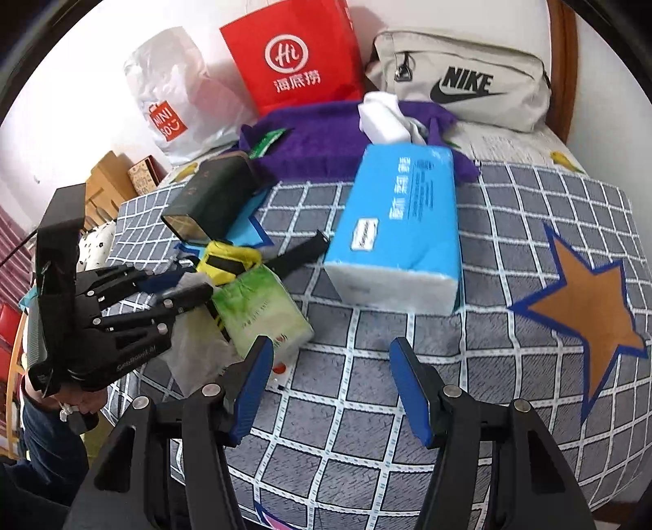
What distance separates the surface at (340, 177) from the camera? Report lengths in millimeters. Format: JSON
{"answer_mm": 288}
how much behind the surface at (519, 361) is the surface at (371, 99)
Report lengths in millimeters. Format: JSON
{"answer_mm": 144}
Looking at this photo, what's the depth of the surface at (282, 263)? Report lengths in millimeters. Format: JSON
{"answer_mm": 235}
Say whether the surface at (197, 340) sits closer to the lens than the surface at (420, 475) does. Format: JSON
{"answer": false}
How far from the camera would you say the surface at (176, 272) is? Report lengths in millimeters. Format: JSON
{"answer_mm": 201}
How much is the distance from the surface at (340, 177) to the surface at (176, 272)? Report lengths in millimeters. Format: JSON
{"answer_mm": 212}
